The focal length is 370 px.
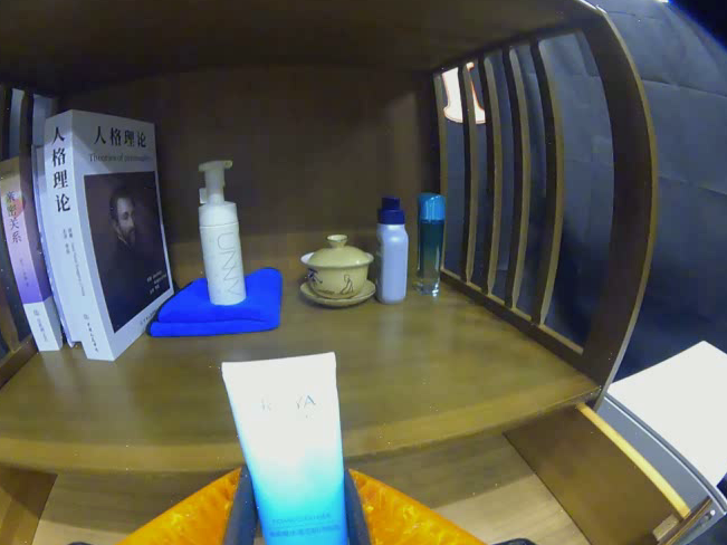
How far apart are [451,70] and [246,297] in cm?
44.1

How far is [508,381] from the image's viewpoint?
261mm

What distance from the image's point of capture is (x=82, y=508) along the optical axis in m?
0.18

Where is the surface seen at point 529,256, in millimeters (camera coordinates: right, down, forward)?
(177, -24, 360)

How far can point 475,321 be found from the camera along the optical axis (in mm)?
377

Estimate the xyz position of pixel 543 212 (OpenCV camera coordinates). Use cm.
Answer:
(18.4, -7.4, 33.7)

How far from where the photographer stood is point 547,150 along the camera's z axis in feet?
0.95

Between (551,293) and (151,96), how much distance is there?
535mm

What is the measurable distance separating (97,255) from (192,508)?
0.27m

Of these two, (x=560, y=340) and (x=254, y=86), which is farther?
(x=254, y=86)

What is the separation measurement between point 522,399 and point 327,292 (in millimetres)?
238

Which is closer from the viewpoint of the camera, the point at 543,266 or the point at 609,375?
the point at 609,375

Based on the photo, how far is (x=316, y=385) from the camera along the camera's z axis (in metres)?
0.12

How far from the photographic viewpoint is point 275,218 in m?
0.47

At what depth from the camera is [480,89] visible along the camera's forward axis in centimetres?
38.4

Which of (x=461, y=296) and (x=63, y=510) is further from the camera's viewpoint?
(x=461, y=296)

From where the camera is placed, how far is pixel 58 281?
0.826 ft
